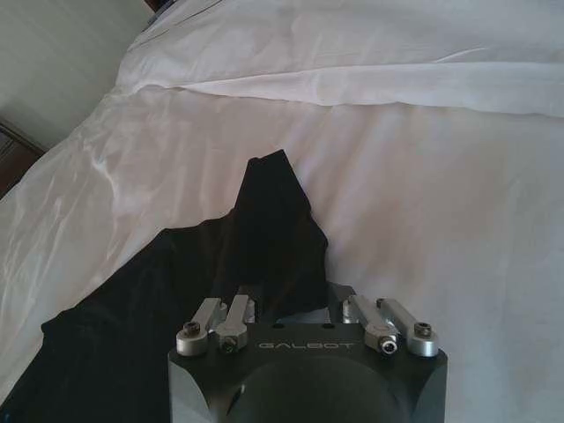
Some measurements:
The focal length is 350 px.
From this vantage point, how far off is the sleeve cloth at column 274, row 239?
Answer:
About 27.6 centimeters
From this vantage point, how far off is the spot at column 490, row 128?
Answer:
About 21.5 centimeters
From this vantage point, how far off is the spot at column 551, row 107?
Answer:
About 19.0 centimeters
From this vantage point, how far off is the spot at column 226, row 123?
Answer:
About 44.4 centimeters
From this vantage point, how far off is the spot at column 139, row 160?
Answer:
About 57.6 centimeters
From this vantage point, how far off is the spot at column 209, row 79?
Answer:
About 55.6 centimeters
